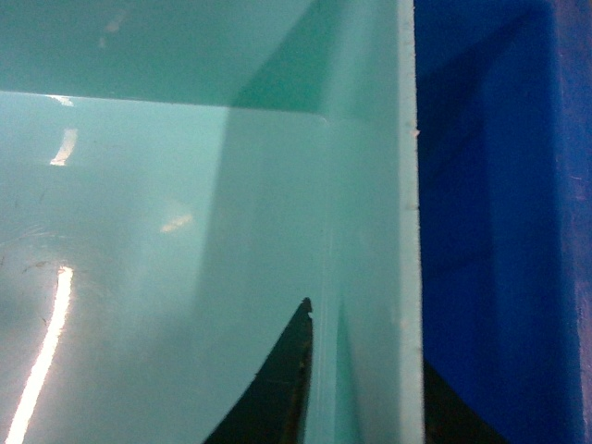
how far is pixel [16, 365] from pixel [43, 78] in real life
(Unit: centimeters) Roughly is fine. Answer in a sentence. That's roughly 12cm.
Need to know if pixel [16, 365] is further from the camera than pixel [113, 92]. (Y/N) N
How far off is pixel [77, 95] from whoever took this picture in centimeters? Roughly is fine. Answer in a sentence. It's 17cm away.
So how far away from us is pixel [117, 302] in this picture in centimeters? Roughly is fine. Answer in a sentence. Pixel [117, 302] sits about 15cm away.
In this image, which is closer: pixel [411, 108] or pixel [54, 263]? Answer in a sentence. Pixel [411, 108] sits closer.
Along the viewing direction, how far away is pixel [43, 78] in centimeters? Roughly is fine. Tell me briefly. 16cm or so.
